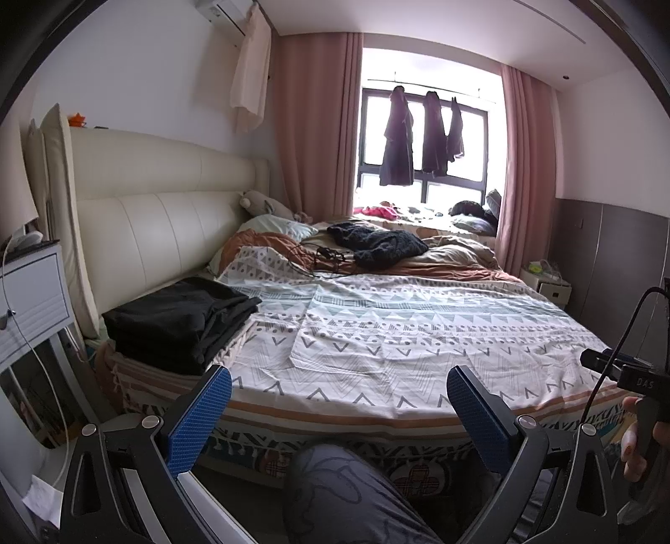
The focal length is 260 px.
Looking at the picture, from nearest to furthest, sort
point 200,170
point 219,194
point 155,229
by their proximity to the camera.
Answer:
point 155,229
point 200,170
point 219,194

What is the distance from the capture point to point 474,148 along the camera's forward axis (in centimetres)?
252.7

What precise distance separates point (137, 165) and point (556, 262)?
9.642 feet

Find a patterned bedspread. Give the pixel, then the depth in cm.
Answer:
(419, 331), 71.1 cm

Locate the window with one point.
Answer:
[423, 142]

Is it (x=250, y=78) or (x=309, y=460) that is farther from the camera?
(x=250, y=78)

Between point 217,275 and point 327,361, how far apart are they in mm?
815

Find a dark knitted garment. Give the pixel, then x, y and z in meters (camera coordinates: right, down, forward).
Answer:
(379, 247), at (0.237, -0.132, 1.351)

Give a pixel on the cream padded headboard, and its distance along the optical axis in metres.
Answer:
[138,226], 0.708 metres

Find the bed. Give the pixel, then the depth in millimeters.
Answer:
(335, 423), 373 millimeters

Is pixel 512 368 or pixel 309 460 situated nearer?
pixel 309 460

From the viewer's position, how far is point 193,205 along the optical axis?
106.7cm

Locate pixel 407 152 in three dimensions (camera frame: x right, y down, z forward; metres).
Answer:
(0.669, -1.119, 2.154)

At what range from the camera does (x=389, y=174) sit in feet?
7.221

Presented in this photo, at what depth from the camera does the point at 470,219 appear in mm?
2017

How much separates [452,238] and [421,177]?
1.327 metres

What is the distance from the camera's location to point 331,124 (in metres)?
1.766

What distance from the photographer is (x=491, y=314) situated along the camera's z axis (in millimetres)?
849

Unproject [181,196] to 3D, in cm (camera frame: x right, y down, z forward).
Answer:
(-69.9, -36.0, 100.0)

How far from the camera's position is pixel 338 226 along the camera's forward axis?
68.67 inches

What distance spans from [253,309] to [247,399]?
0.968 feet

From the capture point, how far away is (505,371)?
19.74 inches
